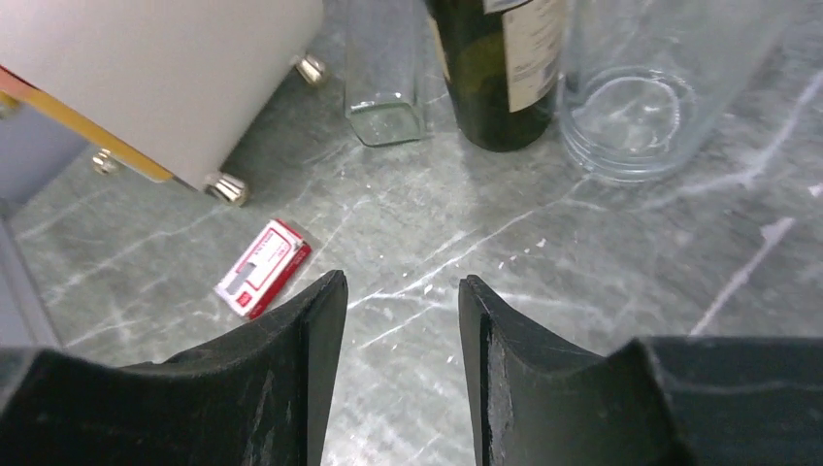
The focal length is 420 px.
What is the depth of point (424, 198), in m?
0.315
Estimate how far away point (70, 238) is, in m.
0.391
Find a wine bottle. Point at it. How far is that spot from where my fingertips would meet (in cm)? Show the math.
Where the fingertips would meet: pixel (402, 284), depth ≈ 14.9 cm
Wine bottle: pixel (495, 34), depth ≈ 20.5 cm
Ahead = object depth - fingertip depth = 20.5 - 14.9 = 5.6 cm
Right of the fingertips ≈ 4.3 cm
Down from the fingertips ≈ -11.5 cm
Total distance = sqrt(ahead^2 + right^2 + down^2) = sqrt(5.6^2 + 4.3^2 + (-11.5)^2) = 13.5 cm
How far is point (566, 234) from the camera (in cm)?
28.1
